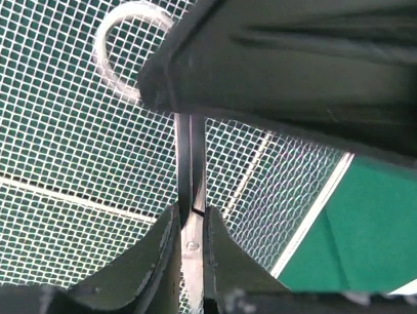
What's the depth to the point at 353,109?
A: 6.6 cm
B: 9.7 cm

B

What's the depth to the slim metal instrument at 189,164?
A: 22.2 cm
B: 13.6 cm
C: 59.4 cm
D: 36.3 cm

B

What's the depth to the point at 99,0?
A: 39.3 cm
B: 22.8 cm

B

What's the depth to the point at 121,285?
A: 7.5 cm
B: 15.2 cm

A

